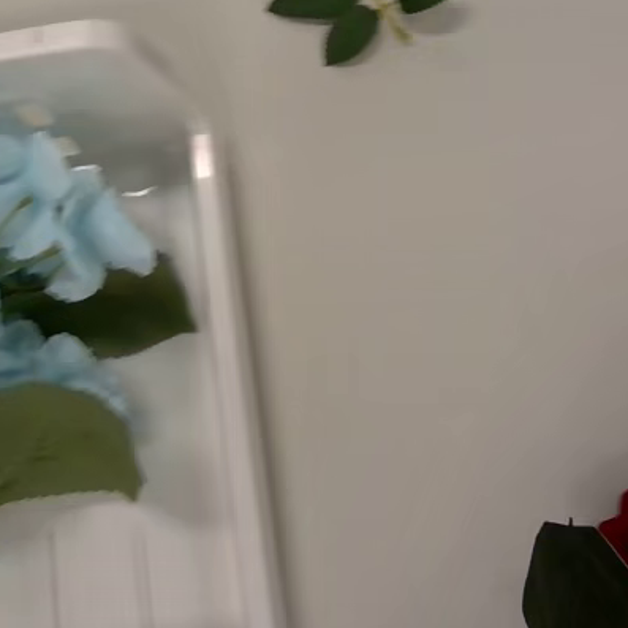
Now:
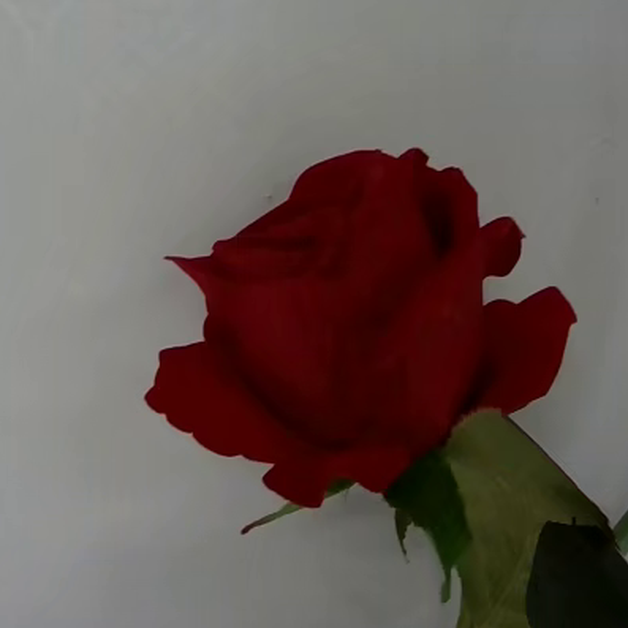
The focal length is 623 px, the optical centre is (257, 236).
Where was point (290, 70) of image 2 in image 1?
[592, 433]
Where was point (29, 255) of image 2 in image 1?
[476, 552]
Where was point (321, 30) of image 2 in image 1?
[603, 411]
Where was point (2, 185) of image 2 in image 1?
[455, 515]
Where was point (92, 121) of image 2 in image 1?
[497, 473]
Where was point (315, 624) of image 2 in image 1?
out of view
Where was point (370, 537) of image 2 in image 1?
out of view
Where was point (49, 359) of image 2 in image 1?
[498, 610]
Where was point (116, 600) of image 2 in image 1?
out of view
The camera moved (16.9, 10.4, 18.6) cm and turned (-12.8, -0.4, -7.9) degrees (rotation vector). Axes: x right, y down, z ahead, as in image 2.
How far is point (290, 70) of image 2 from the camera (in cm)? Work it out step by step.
In image 1: (592, 433)
Lens distortion: small
Without the rotation = (592, 433) rotated by (12.8, 0.4, 7.9) degrees = (561, 330)
Disparity in x = 561 - 290 = 271 px
Pixels from centre = 561 - 257 = 304 px
Depth = (focal length * move right - pixels from centre * move ahead) / disparity = (623 * 16.9 - 304 * 18.6) / 271 = (10528.7 - 5654.4) / 271 = 4874.3 / 271 = 18.0 cm
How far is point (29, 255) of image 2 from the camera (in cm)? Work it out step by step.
In image 1: (476, 552)
Lens distortion: small
Without the rotation = (476, 552) rotated by (12.8, 0.4, 7.9) degrees = (429, 418)
Disparity in x = 429 - 29 = 400 px
Pixels from centre = 429 - 257 = 172 px
Depth = (focal length * move right - pixels from centre * move ahead) / disparity = (623 * 16.9 - 172 * 18.6) / 400 = (10528.7 - 3199.2) / 400 = 7329.5 / 400 = 18.3 cm
